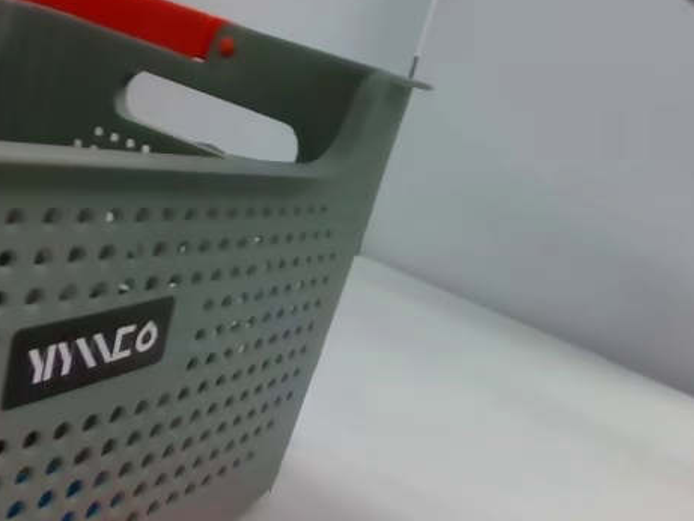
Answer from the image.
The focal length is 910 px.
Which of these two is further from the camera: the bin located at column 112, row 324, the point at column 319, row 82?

The point at column 319, row 82.

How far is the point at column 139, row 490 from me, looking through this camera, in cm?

29.4 centimeters.

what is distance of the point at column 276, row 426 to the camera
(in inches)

14.7 inches.

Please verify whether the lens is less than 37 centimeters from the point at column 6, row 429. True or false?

True.

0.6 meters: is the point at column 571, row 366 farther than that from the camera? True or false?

True.

